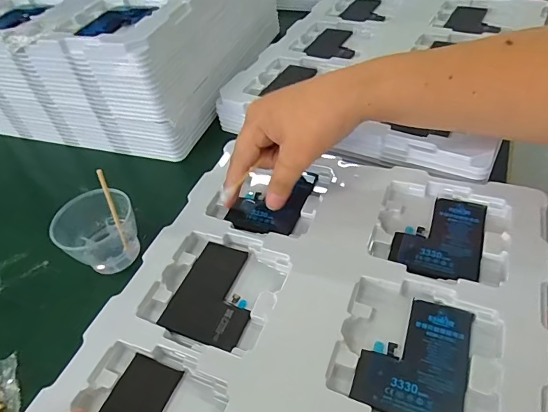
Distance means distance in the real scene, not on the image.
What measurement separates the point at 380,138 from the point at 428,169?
0.049 meters

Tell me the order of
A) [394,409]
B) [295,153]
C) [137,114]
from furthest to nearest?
[137,114], [295,153], [394,409]

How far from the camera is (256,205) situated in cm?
35.7

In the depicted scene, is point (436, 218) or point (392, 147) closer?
point (436, 218)

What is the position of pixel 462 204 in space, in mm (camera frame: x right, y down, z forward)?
(151, -1, 325)

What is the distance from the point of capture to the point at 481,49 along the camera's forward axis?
0.283 m

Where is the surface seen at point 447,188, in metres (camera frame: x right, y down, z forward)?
(0.143, -0.015, 0.335)

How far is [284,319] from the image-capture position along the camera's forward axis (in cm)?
27.1

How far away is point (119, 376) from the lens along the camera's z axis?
0.265 m

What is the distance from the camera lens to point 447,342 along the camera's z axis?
25.1 centimetres

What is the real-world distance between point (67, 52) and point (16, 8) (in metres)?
0.180

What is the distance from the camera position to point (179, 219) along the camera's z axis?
13.57 inches

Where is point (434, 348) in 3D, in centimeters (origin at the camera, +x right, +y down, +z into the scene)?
(9.9, 8.8, 25.0)

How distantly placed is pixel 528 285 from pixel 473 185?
9.4cm

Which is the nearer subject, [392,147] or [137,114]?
[392,147]

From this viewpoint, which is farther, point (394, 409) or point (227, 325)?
point (227, 325)

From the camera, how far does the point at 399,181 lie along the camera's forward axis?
343mm

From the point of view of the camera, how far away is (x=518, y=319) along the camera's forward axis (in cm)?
24.7

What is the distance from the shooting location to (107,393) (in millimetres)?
259

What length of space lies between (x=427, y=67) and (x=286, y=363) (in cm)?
22.0

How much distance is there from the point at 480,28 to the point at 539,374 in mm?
402

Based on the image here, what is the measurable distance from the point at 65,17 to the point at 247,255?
0.318 metres

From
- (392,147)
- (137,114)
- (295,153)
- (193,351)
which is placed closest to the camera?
(193,351)
